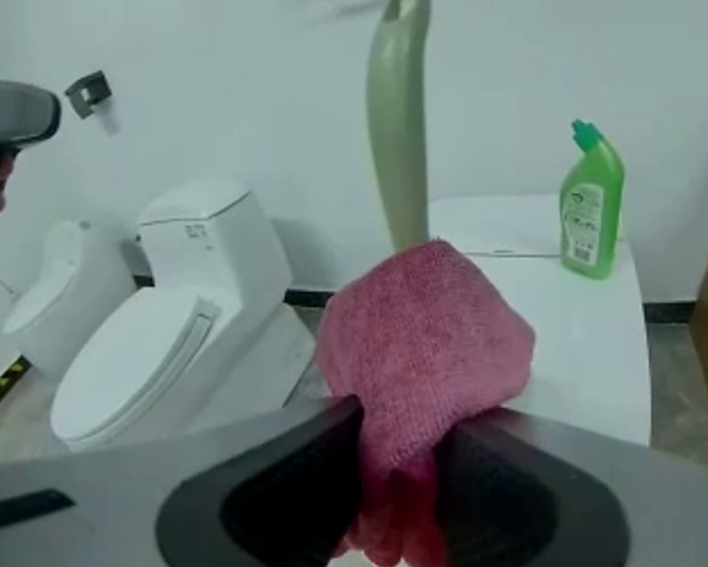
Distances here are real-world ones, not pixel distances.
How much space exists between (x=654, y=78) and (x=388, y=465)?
0.751m

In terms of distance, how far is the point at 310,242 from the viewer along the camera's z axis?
1.063m

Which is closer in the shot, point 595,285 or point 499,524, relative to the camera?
point 499,524

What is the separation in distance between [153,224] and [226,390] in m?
0.464

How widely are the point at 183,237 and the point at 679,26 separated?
113.9 cm

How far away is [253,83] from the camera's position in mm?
767

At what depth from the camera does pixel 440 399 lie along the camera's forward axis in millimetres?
93

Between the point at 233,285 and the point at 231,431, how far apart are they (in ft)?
2.584

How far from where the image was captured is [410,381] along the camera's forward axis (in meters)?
0.098

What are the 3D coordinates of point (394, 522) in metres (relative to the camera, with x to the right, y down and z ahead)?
(0.012, 0.081, 0.106)

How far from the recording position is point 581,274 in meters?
0.435

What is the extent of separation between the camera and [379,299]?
0.364ft

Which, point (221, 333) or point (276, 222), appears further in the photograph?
point (276, 222)

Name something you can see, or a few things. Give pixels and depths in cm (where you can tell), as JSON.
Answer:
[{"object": "white toilet lid", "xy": [595, 333], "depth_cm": 36.6}, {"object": "bunched pink cloth", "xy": [424, 338], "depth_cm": 10.1}, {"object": "pale green toilet brush", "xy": [401, 114]}]

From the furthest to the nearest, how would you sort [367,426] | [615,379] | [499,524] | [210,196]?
[210,196], [615,379], [367,426], [499,524]

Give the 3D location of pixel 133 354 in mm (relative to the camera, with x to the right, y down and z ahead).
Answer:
(-493, 165, 719)

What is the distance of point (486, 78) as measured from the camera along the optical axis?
22.07 inches

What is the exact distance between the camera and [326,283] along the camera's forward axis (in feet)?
3.801
